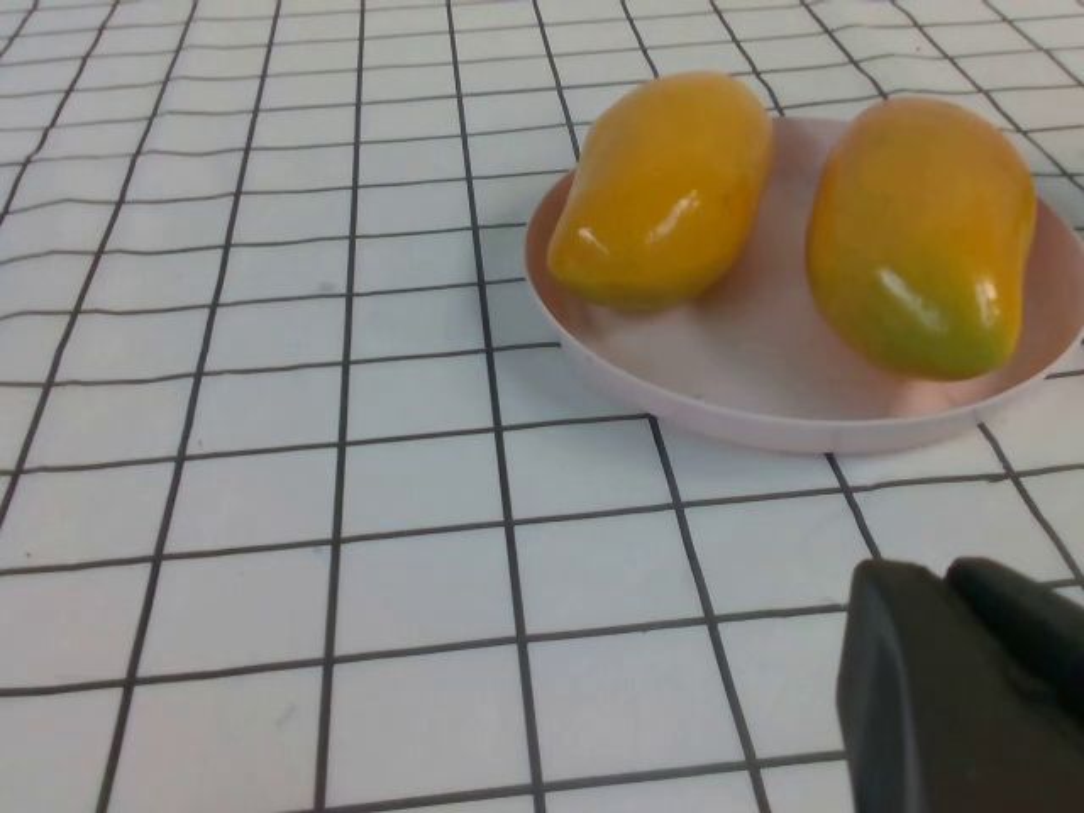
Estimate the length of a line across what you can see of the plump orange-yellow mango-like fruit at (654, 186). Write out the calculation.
True size ≈ 6.1 cm
Edges: (579, 161), (754, 220)
Size in the image = √((754 - 579)² + (220 - 161)²) = 185 px
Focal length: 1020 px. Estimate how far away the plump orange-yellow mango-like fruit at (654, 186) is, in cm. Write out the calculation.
Depth = focal length · true size / size in the image = 1020 · 6.1 / 185 = 33.6 cm
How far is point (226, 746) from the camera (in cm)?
24.1
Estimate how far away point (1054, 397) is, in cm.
31.5
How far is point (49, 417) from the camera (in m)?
0.331
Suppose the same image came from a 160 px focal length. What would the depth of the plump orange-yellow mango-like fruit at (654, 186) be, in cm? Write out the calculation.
Depth = focal length · true size / size in the image = 160 · 6.1 / 185 = 5.3 cm
